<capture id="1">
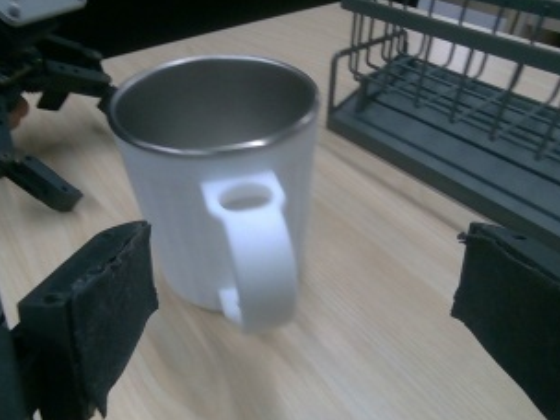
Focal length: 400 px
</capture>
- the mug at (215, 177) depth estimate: 0.138m
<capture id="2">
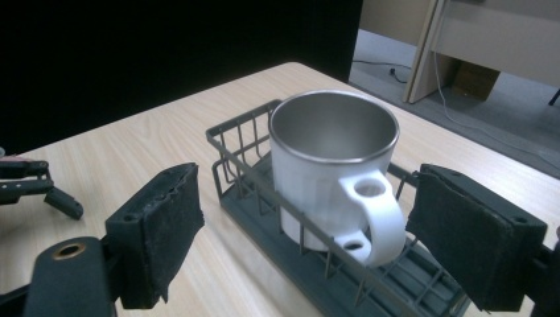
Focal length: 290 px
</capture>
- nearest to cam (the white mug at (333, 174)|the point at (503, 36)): the white mug at (333, 174)
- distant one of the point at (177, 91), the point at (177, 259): the point at (177, 91)
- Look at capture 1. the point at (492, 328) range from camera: 0.087m
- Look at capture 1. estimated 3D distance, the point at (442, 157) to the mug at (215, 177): 0.193m
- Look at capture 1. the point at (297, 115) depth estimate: 0.184m
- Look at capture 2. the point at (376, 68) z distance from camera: 2.099m
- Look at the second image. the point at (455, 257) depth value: 0.080m
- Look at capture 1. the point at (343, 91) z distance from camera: 0.394m
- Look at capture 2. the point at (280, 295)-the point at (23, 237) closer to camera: the point at (280, 295)
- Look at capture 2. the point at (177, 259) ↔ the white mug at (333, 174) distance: 0.106m
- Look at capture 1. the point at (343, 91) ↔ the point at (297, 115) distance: 0.229m
